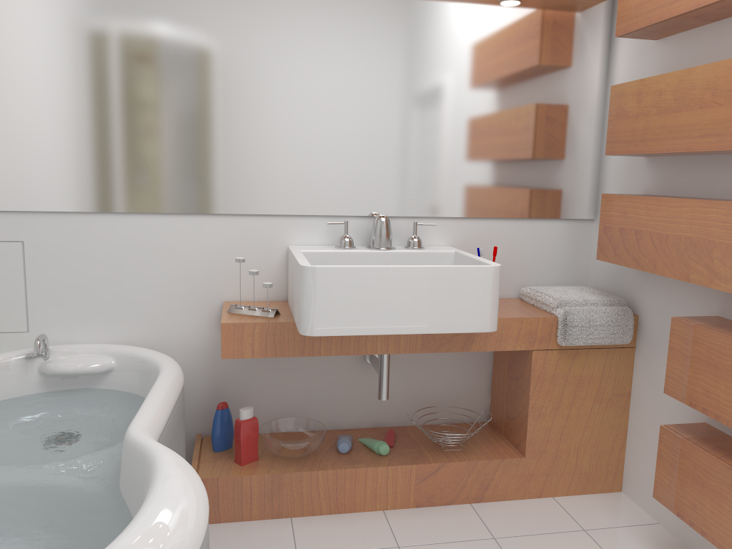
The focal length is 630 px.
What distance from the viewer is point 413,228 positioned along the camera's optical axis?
245 cm

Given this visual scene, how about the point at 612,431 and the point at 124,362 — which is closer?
the point at 124,362

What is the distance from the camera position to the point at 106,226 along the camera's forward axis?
2.30 meters

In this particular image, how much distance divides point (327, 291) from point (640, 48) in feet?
4.94

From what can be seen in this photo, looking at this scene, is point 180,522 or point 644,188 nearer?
point 180,522

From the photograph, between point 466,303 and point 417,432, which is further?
point 417,432

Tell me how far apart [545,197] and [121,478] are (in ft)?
6.19

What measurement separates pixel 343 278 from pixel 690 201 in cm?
105

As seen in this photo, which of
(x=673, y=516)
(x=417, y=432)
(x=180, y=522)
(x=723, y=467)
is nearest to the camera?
(x=180, y=522)

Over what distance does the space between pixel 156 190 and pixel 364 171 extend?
774 mm

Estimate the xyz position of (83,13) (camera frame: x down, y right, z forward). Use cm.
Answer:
(-89, -97, 217)

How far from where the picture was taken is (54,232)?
2270mm

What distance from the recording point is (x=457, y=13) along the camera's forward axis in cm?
241

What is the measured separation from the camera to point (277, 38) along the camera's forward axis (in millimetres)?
2303

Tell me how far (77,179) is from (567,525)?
2118mm

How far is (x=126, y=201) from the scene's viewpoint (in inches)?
90.2

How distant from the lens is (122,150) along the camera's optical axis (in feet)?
7.42

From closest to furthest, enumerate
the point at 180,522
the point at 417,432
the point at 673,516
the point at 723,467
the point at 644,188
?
the point at 180,522 → the point at 723,467 → the point at 673,516 → the point at 644,188 → the point at 417,432

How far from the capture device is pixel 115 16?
7.18 feet

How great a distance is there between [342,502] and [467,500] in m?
0.48

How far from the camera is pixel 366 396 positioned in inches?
102

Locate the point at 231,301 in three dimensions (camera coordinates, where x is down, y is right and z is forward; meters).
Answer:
(0.10, -0.52, 2.43)

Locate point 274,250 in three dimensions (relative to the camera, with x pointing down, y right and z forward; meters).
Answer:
(-0.09, -0.35, 2.43)
